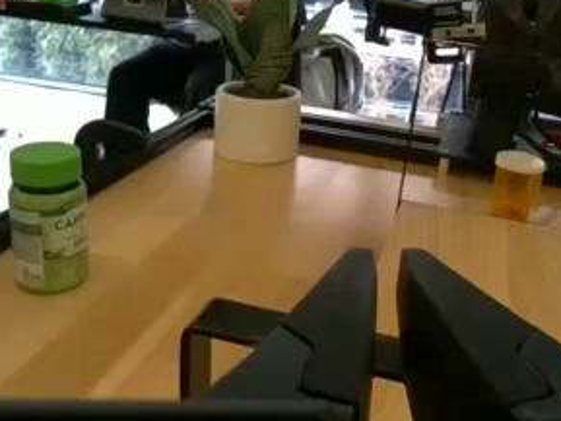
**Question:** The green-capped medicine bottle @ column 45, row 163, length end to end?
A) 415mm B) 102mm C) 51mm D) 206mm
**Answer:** B)

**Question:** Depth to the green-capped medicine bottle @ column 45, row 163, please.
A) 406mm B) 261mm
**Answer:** A)

